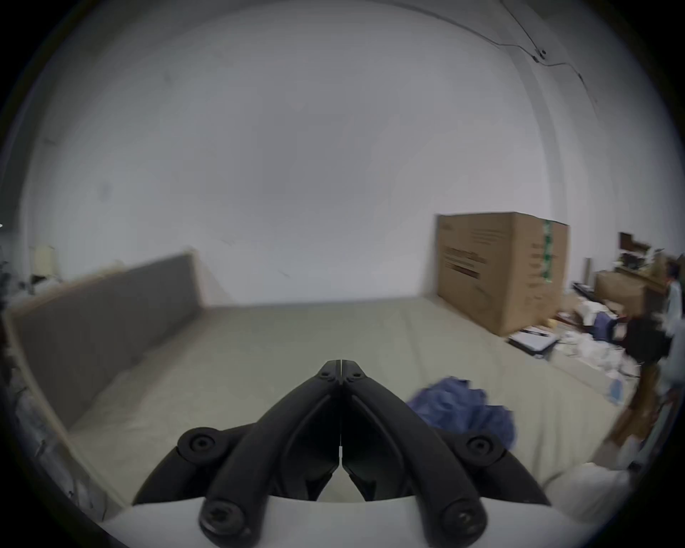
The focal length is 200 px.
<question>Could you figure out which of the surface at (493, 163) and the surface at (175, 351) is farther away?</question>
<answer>The surface at (493, 163)</answer>
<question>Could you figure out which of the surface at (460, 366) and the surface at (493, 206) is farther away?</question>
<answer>The surface at (493, 206)</answer>
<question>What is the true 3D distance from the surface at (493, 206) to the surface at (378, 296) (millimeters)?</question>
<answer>Approximately 1124 mm</answer>
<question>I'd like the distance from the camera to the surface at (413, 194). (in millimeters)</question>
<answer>Approximately 1125 mm</answer>
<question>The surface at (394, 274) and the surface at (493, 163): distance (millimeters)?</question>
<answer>Approximately 1220 mm</answer>
